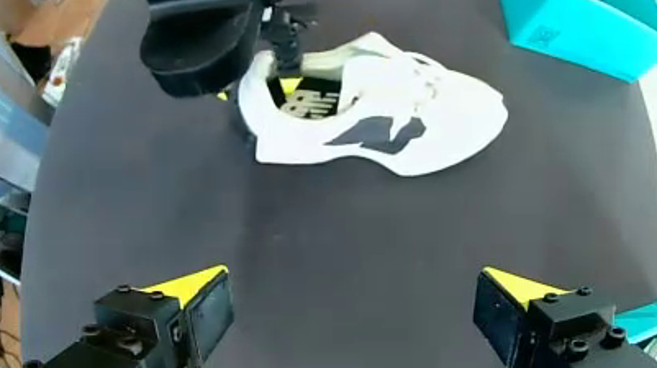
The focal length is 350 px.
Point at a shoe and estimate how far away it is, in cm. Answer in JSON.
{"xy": [377, 102], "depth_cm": 28.9}
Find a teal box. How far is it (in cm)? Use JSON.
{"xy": [615, 33], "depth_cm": 39.5}
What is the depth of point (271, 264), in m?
0.328
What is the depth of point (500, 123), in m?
0.362
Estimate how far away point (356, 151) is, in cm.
35.4
